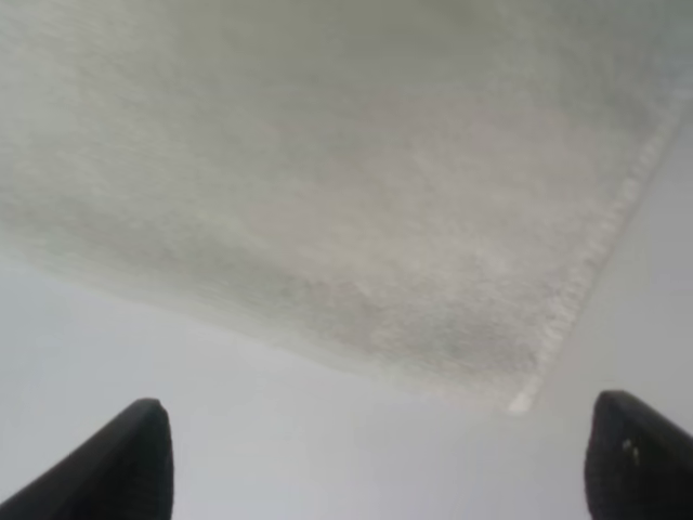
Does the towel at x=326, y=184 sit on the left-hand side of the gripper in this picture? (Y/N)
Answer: Y
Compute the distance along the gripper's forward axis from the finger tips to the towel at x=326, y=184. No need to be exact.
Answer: about 3 in
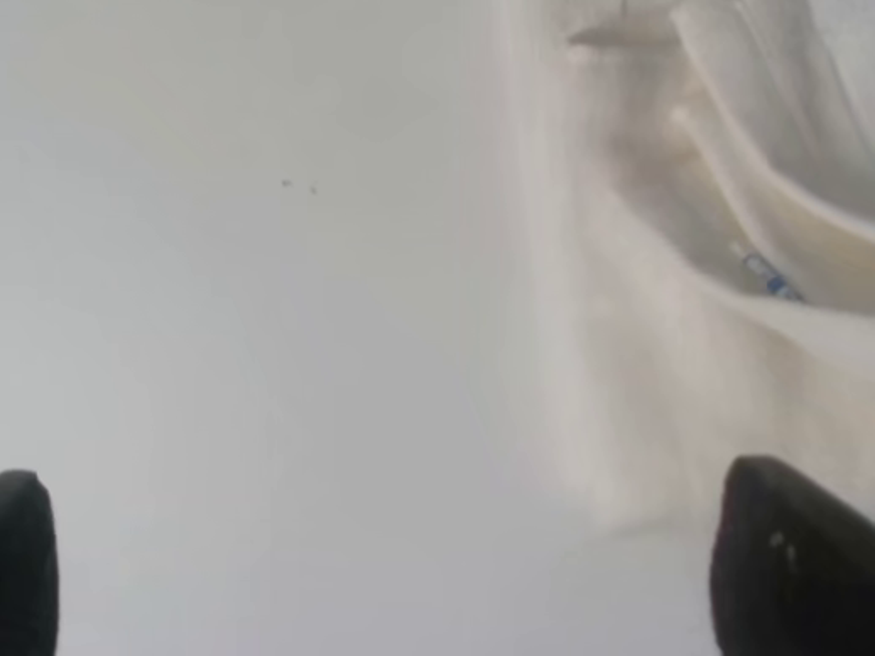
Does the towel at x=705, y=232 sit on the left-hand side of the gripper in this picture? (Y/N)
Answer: N
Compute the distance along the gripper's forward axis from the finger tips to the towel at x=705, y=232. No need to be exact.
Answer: about 6 in
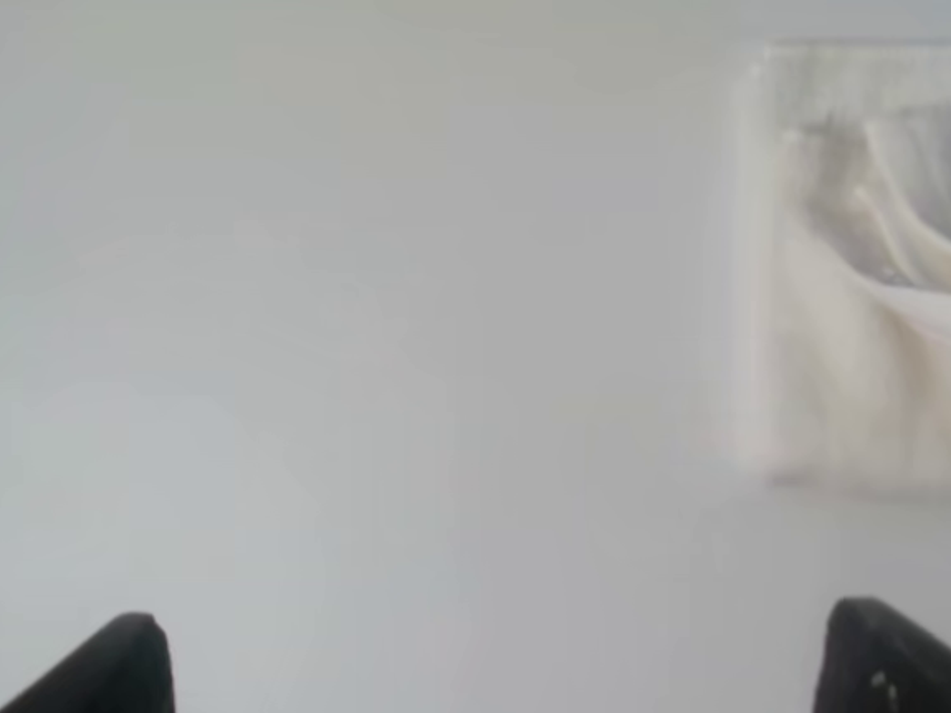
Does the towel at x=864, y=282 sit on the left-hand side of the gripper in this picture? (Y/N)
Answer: N
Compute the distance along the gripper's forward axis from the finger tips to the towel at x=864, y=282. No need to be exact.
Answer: about 11 in
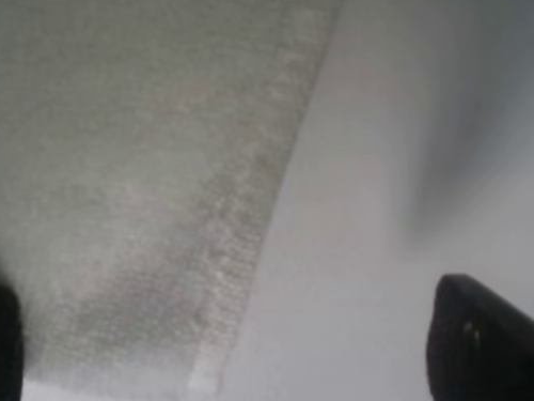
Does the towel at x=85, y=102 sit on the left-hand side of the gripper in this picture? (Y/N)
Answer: Y
